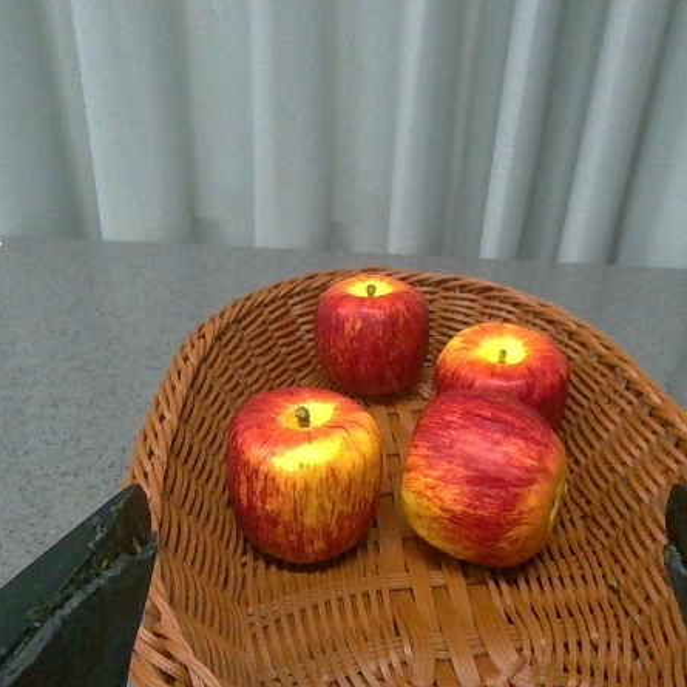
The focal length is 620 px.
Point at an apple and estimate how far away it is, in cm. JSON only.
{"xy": [303, 448], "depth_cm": 23.8}
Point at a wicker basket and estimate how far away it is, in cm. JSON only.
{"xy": [389, 633], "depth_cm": 23.9}
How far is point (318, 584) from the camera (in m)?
0.26
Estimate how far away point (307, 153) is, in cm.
61.5
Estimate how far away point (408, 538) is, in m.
0.28
